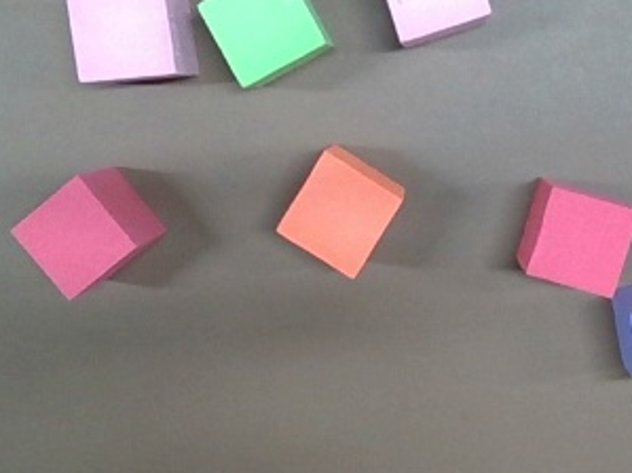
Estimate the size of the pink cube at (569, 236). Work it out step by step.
True span ≈ 6.6 cm
Edge pixels: (527, 224), (627, 253)
Span in the image = √((627 - 527)² + (253 - 224)²) = 104 px
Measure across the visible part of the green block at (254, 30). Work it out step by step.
True span ≈ 6.2 cm
Edge pixels: (221, 49), (308, 1)
Span in the image = √((308 - 221)² + (49 - 1)²) = 99 px
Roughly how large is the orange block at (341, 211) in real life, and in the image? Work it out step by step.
True span ≈ 6.6 cm
Edge pixels: (315, 254), (369, 166)
Span in the image = √((369 - 315)² + (254 - 166)²) = 103 px
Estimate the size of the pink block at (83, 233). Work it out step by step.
True span ≈ 7.8 cm
Edge pixels: (41, 267), (135, 192)
Span in the image = √((135 - 41)² + (267 - 192)²) = 120 px
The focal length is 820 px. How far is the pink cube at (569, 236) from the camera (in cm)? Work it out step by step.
Distance = focal length × true span / span in the image = 820 × 6.6 / 104 = 52.0 cm
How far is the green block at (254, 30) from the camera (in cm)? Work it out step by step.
Distance = focal length × true span / span in the image = 820 × 6.2 / 99 = 51.4 cm
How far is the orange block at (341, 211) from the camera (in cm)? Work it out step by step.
Distance = focal length × true span / span in the image = 820 × 6.6 / 103 = 52.5 cm
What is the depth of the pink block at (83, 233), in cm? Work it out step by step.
Distance = focal length × true span / span in the image = 820 × 7.8 / 120 = 53.3 cm
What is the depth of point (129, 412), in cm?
60.7
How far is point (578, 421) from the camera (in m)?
0.602
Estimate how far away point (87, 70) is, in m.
0.512
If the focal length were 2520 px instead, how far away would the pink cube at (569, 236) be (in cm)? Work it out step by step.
Distance = focal length × true span / span in the image = 2520 × 6.6 / 104 = 159.9 cm
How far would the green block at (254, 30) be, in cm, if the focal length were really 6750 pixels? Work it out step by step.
Distance = focal length × true span / span in the image = 6750 × 6.2 / 99 = 422.7 cm
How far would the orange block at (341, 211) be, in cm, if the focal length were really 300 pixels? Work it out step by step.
Distance = focal length × true span / span in the image = 300 × 6.6 / 103 = 19.2 cm
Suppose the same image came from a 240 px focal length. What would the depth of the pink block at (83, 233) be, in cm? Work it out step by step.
Distance = focal length × true span / span in the image = 240 × 7.8 / 120 = 15.6 cm
